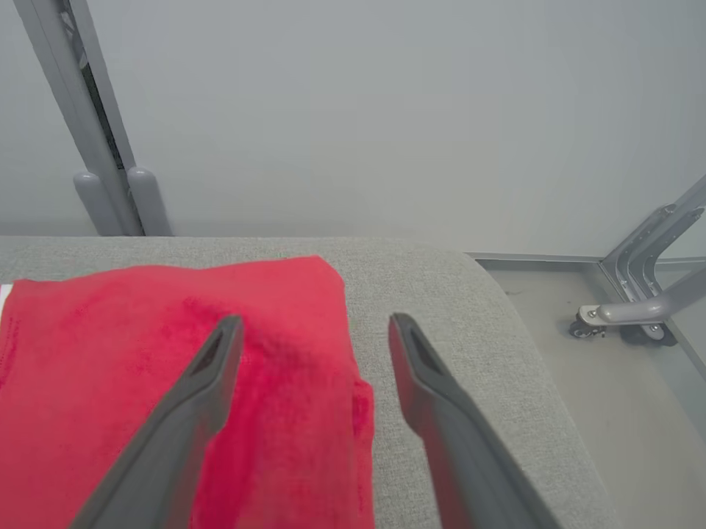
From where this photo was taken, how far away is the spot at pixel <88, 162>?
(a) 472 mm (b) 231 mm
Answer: (a) 472 mm
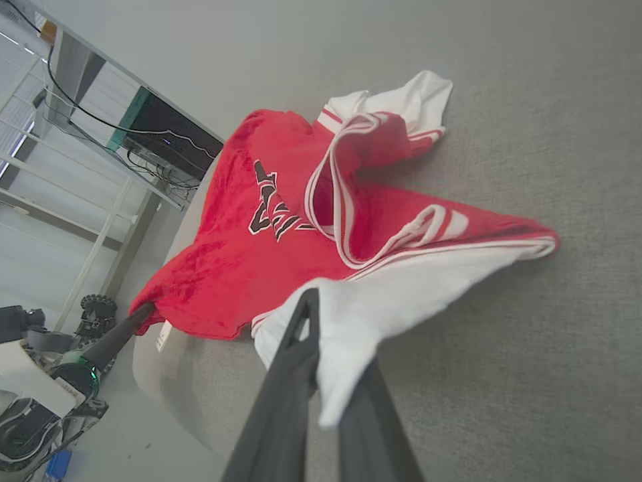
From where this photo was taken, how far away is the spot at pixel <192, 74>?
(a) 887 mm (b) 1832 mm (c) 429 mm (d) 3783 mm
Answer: (a) 887 mm
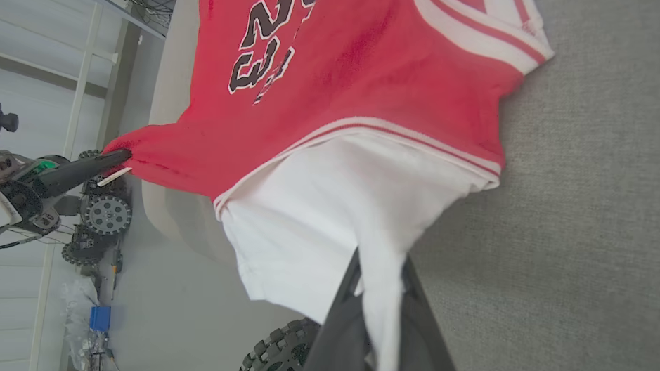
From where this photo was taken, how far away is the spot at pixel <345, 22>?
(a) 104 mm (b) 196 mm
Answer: (b) 196 mm
